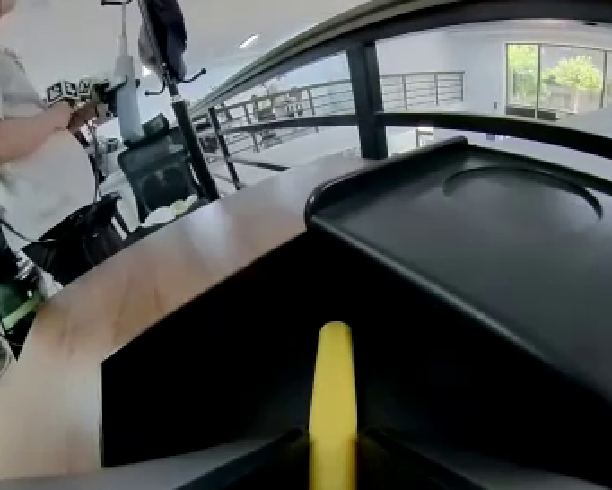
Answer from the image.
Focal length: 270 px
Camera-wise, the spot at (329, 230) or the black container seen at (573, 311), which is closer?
The black container seen at (573, 311)
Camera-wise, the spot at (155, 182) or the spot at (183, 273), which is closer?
The spot at (183, 273)
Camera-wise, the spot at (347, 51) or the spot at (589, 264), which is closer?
The spot at (589, 264)
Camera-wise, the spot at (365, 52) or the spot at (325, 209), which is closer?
The spot at (325, 209)
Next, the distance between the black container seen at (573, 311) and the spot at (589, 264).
0.029 m
